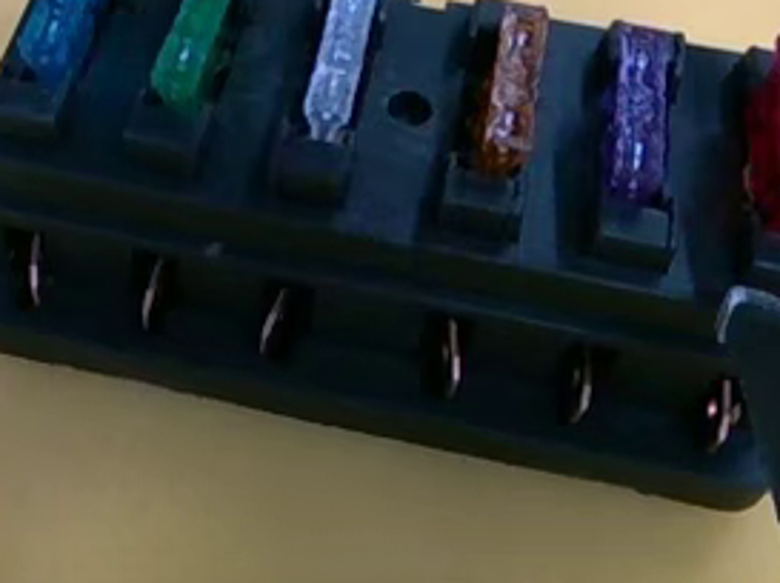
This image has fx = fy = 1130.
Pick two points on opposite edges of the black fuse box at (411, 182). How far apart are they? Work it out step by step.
True size ≈ 5.0 cm
Edge pixels: (358, 427), (450, 3)
Apparent size = √((450 − 358)² + (427 − 3)²) = 434 px
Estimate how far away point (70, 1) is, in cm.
12.0
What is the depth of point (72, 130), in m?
0.118
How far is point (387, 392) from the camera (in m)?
0.124
